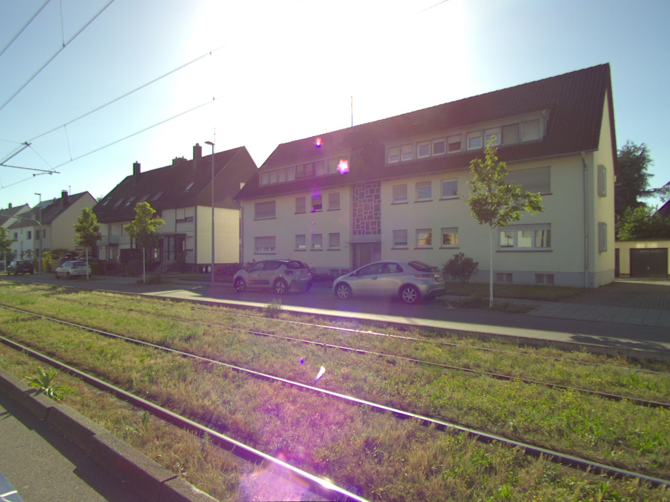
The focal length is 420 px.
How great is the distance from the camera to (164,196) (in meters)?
42.2

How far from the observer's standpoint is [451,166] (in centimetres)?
2271

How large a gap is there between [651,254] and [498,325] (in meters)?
29.8

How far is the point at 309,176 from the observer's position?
96.9ft

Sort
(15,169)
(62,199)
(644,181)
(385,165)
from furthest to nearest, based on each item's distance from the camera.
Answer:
(62,199), (644,181), (385,165), (15,169)

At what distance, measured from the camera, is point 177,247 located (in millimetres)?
37885

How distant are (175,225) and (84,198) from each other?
105 feet

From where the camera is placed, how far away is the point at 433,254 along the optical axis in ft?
78.2

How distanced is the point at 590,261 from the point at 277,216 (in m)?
19.8

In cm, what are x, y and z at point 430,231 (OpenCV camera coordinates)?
(533, -108, 2408)

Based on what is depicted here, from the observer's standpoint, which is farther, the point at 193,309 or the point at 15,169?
the point at 15,169

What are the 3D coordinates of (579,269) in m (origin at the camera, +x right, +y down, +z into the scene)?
(10.98, 0.82, 19.69)

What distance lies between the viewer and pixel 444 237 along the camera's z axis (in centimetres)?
2367

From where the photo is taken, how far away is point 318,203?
2897 centimetres

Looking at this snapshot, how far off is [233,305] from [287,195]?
55.6 ft

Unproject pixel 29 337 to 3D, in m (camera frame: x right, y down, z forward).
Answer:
(-5.93, 1.63, 7.70)

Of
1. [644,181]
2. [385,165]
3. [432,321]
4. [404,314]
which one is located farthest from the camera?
[644,181]

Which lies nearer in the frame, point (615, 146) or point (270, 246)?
point (615, 146)

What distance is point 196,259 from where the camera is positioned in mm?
37228

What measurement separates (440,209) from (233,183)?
23.6m

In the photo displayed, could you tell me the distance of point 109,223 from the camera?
44841mm

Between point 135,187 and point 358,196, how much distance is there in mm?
35643

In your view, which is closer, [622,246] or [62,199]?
[622,246]
